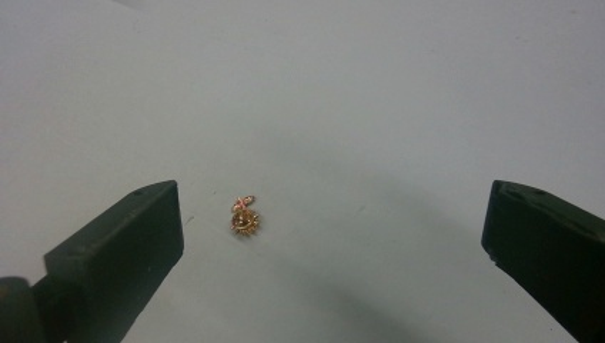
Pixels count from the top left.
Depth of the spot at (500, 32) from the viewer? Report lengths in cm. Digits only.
21.9
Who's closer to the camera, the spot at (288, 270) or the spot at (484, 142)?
spot at (288, 270)
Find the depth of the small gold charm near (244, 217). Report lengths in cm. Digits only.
16.0
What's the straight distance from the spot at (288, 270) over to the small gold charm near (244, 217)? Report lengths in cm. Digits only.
3.5
